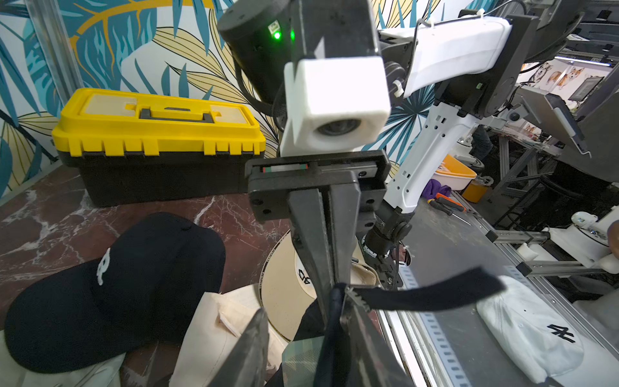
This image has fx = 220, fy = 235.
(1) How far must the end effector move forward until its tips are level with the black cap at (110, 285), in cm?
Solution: Around 13.7 cm to go.
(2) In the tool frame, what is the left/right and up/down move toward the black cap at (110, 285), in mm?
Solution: Move the gripper 257 mm to the left and 138 mm down.
